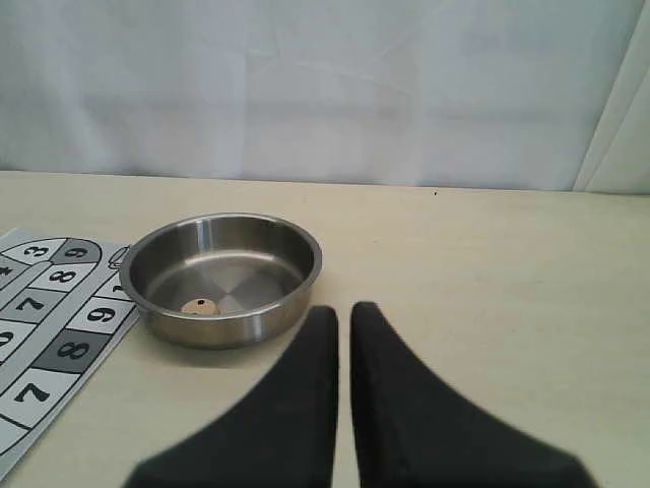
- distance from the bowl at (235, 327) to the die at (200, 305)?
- 1.8in
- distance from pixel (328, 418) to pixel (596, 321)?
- 18.3in
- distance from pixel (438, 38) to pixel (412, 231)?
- 9.6in
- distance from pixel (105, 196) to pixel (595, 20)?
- 25.8in
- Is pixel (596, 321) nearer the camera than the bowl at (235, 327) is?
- no
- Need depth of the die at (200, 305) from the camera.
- 16.5in
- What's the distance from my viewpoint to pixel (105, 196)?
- 26.3in
